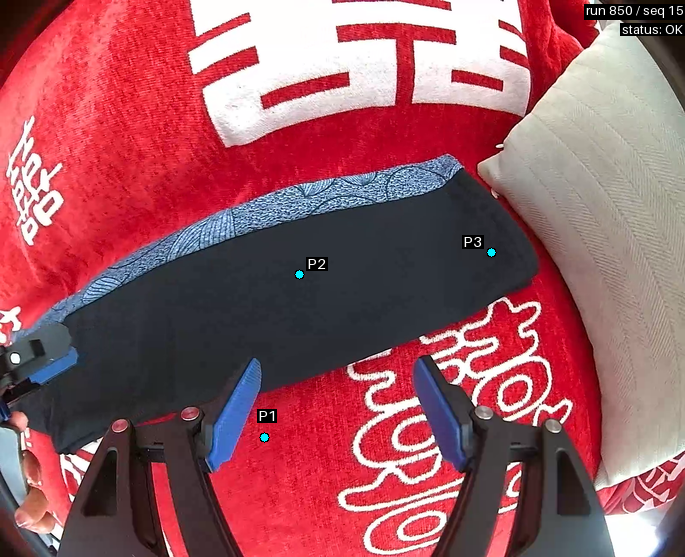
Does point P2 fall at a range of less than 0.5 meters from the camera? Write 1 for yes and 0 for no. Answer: 1
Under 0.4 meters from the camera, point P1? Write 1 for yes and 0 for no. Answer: 1
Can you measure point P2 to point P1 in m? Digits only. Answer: 0.135
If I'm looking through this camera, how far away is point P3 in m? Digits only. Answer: 0.191
